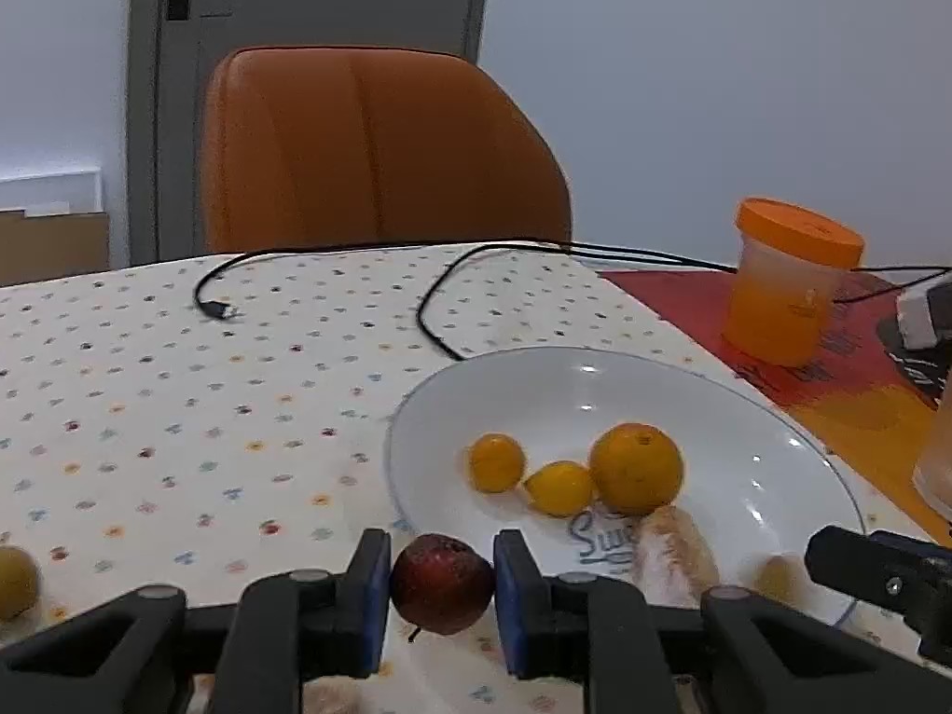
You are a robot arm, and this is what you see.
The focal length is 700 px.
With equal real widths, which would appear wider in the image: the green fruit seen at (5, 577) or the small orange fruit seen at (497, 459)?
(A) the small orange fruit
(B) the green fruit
(B) the green fruit
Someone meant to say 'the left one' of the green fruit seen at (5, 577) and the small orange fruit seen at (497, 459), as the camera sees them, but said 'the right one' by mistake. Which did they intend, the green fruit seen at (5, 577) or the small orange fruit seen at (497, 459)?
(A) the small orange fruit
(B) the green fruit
(B) the green fruit
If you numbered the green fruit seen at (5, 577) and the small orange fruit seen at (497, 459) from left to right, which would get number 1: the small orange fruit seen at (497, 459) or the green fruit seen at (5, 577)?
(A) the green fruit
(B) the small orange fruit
(A) the green fruit
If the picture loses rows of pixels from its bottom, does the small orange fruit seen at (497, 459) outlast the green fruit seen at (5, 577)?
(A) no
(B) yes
(B) yes
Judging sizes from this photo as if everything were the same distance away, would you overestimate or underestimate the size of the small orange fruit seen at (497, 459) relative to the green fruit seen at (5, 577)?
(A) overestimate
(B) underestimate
(B) underestimate
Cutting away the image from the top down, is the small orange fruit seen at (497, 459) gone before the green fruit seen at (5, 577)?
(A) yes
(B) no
(A) yes
